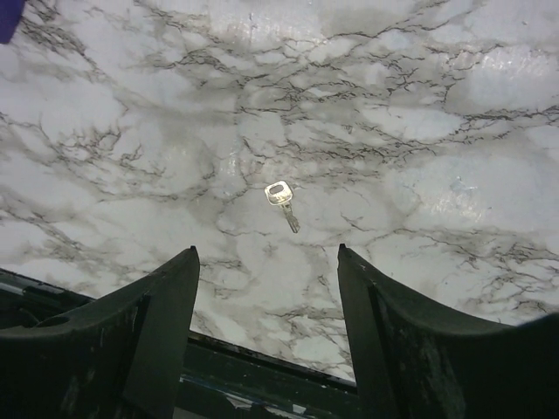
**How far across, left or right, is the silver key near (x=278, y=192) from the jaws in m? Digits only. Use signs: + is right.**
0.004

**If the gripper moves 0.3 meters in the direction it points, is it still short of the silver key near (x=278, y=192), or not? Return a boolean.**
False

